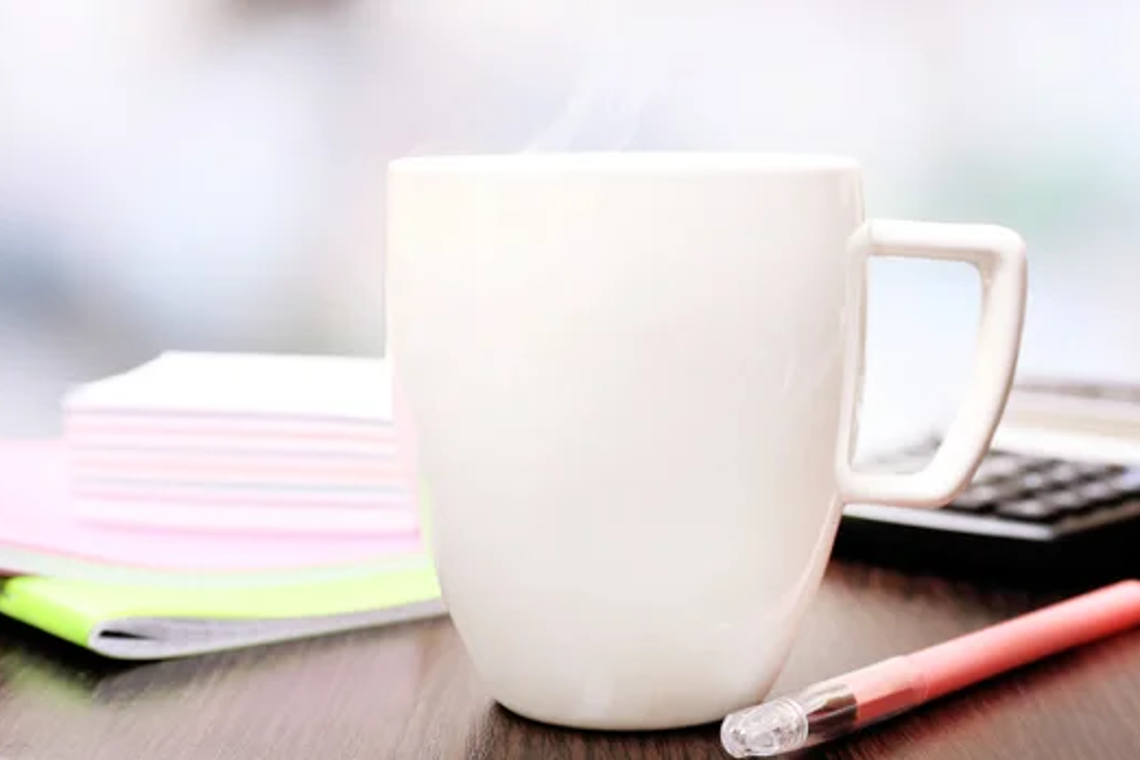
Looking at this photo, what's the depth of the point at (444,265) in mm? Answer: Close to 396 millimetres.
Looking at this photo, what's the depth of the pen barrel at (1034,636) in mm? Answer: Close to 467 millimetres.
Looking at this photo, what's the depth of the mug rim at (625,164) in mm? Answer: Close to 382 millimetres.
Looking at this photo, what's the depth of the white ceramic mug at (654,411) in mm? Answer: Close to 390 millimetres.
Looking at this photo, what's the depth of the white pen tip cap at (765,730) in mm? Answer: Close to 406 millimetres.
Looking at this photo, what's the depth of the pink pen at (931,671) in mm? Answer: Close to 438 millimetres.
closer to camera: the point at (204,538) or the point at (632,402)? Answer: The point at (632,402), it seems.
